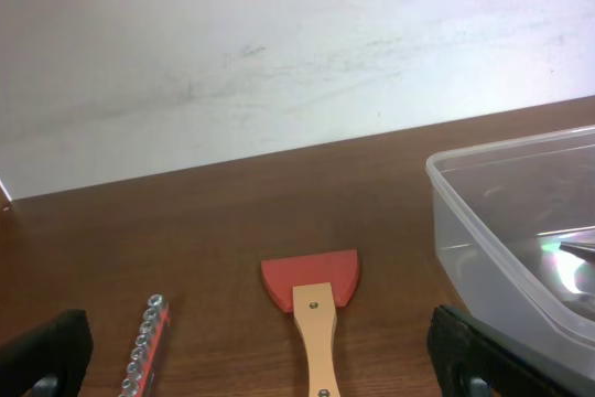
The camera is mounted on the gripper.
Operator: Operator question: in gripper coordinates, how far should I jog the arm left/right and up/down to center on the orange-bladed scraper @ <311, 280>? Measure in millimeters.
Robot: To line the gripper up with the orange-bladed scraper @ <311, 280> in its own frame, it should move 45 millimeters right and 141 millimeters down.
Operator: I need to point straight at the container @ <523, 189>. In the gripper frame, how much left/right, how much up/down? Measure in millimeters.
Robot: The alignment correction needed for the container @ <523, 189> in gripper coordinates is 225 millimeters right and 54 millimeters down.
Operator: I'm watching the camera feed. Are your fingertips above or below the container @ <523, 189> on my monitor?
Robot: The fingertips appear below the container @ <523, 189> in the 2D image.
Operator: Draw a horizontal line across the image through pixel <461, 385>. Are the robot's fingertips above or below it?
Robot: The robot's fingertips appear above pixel <461, 385> in the image.
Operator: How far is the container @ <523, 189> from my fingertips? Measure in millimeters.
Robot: The gap from the gripper tips to the container @ <523, 189> is around 310 millimeters.
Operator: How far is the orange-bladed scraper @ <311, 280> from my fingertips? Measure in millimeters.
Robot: The gap from the gripper tips to the orange-bladed scraper @ <311, 280> is around 243 millimeters.
